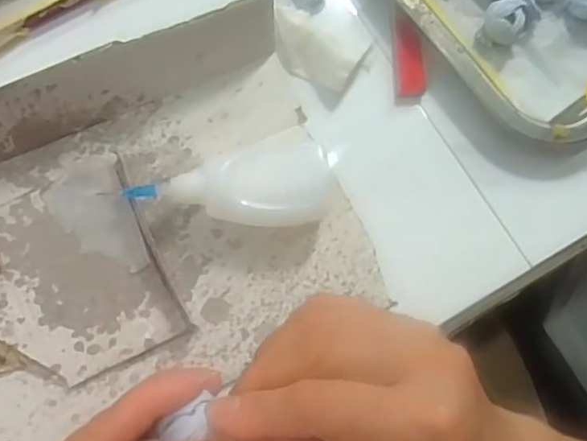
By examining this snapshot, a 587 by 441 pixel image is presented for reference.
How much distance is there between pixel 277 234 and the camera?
0.33 m

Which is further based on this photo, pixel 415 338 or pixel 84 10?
pixel 84 10

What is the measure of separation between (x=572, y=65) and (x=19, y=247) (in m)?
0.33

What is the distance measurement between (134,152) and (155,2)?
10.3cm

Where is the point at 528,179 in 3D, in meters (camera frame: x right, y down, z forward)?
(0.132, -0.024, 0.367)

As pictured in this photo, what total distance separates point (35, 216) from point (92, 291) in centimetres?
5.1

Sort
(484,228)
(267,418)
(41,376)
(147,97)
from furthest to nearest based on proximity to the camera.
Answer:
1. (484,228)
2. (147,97)
3. (41,376)
4. (267,418)

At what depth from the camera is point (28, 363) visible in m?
0.30

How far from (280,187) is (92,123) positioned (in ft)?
0.37

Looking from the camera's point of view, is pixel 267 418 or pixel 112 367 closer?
pixel 267 418

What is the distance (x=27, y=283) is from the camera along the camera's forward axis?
306 millimetres

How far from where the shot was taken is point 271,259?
331 millimetres

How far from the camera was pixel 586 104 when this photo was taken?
365 mm

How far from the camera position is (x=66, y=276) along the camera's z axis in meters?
0.31

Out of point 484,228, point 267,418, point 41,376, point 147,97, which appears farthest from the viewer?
point 484,228

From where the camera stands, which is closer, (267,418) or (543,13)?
(267,418)

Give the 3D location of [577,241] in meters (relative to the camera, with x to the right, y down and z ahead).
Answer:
(0.155, 0.011, 0.364)

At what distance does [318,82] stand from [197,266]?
12.6cm

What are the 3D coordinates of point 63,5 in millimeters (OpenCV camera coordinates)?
(-134, -125, 337)

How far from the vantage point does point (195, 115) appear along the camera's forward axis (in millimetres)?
340

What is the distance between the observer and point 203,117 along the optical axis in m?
0.34

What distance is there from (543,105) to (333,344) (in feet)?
0.72

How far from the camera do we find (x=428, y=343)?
0.740 feet
